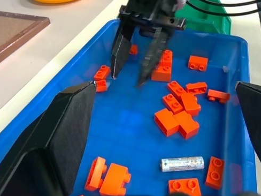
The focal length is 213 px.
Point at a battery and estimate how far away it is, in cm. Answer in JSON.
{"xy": [182, 163], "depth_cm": 22.6}
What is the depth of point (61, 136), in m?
0.066
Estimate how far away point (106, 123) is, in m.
0.277
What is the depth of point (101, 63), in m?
0.357
